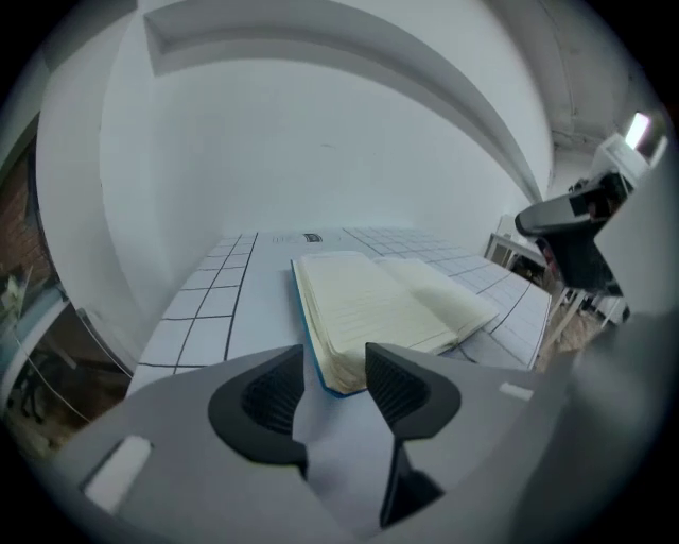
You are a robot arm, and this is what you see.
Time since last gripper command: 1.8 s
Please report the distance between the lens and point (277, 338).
Approx. 14.2 centimeters.
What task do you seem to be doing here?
I seem to be reaching toward an open notebook, perhaps to close it or turn a page.
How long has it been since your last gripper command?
1.8 seconds
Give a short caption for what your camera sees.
Gripper facing an open notebook on a white table
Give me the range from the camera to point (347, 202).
Approx. 54.6 centimeters.
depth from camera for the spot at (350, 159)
Approx. 47.6 centimeters.
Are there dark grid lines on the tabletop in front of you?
Yes, there are.
